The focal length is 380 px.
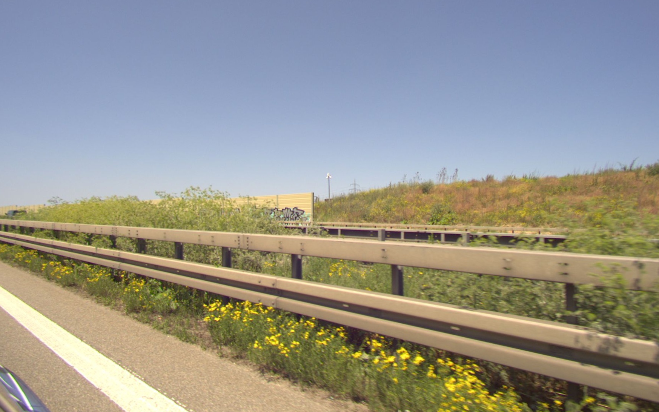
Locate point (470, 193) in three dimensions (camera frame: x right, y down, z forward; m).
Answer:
(11.97, -1.02, 32.35)

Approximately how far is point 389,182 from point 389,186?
0.51 metres

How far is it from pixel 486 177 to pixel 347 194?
46.8ft

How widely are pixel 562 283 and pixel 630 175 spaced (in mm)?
33276

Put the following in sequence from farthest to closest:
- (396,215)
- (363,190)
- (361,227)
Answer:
1. (363,190)
2. (396,215)
3. (361,227)

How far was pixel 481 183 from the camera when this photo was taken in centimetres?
3477

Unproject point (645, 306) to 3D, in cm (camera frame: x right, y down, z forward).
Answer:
(172, 53, 211)

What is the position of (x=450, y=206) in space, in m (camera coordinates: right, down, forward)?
(10.10, 0.00, 31.82)

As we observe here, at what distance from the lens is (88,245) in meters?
8.10

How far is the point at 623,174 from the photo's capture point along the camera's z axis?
29.0 m

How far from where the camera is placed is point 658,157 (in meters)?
29.0

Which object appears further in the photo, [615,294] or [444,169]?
[444,169]

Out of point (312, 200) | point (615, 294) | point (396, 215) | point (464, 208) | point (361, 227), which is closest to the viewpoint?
point (615, 294)

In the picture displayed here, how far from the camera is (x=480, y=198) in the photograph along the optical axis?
3175 cm

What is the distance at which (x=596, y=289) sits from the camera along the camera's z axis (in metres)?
2.72

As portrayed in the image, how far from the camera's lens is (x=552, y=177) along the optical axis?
31.5 meters

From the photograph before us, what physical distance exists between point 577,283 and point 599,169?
35.2 m

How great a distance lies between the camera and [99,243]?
8.40m

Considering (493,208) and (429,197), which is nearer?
(493,208)

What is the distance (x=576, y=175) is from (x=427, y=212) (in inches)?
483

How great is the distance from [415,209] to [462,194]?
4155 mm

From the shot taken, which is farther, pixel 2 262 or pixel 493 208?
pixel 493 208

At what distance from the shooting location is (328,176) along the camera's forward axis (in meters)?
59.7
